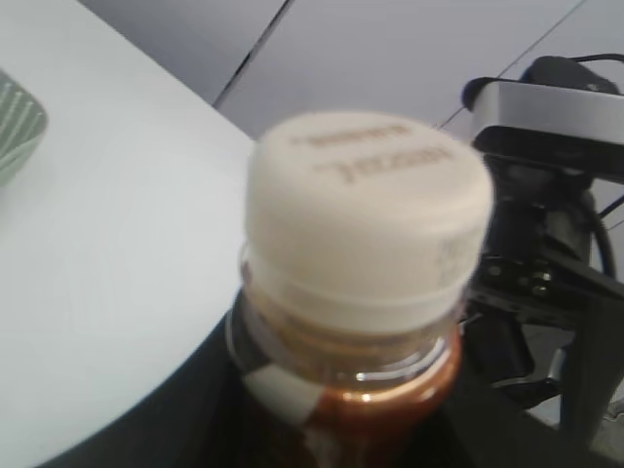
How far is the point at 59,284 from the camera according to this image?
42.5 centimetres

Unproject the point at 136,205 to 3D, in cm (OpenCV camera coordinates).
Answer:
(-19.6, -1.5, 53.3)

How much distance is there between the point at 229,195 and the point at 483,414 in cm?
59.2

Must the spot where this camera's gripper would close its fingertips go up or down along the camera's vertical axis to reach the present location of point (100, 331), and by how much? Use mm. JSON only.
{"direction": "down", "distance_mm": 67}

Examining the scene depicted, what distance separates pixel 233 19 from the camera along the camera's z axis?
891mm

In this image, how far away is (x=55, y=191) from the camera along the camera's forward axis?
478mm

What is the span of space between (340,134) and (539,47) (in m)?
1.041

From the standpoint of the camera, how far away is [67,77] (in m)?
0.580

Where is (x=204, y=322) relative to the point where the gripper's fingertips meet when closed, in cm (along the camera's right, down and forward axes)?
(-11.5, 7.6, 37.9)

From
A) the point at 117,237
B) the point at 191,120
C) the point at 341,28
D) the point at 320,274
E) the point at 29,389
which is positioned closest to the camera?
the point at 320,274

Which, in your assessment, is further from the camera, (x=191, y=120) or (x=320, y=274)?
(x=191, y=120)

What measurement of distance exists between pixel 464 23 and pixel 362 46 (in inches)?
7.80

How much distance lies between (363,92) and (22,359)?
78.8 centimetres

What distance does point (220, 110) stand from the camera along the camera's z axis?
39.69 inches

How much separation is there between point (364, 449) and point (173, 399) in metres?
0.032

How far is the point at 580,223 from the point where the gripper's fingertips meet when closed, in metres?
0.171

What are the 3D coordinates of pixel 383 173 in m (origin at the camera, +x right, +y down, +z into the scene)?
(0.009, -0.006, 0.063)

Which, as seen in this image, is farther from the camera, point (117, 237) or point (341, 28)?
point (341, 28)

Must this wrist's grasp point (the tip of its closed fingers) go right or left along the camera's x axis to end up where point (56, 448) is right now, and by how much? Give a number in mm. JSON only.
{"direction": "left", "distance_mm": 189}

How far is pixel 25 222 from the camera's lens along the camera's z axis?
439mm

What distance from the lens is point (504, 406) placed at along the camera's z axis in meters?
0.078

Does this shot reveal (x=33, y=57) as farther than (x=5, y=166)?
Yes

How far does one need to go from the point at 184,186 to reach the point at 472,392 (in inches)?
21.89

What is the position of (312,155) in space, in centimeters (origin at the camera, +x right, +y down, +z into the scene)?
(0.0, -0.9, 6.6)

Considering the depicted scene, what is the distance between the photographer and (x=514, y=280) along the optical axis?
0.223 meters

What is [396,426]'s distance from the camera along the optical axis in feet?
0.229

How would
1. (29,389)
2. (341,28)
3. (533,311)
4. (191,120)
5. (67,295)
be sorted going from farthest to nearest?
(341,28)
(191,120)
(67,295)
(29,389)
(533,311)
